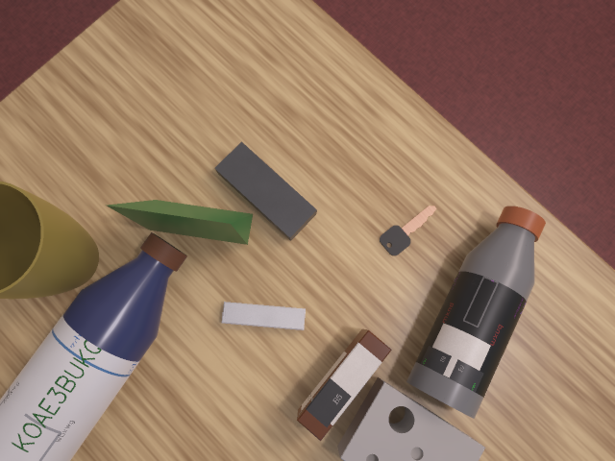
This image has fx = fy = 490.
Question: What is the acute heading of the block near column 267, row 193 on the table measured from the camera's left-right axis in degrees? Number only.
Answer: 43

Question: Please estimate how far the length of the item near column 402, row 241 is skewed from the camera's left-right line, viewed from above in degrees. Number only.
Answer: 39

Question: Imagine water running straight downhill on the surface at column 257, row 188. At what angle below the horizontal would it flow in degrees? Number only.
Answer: 0

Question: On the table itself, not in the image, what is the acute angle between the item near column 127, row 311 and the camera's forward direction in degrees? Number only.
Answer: 35

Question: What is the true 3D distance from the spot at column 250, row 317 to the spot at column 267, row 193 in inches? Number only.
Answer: 3.6

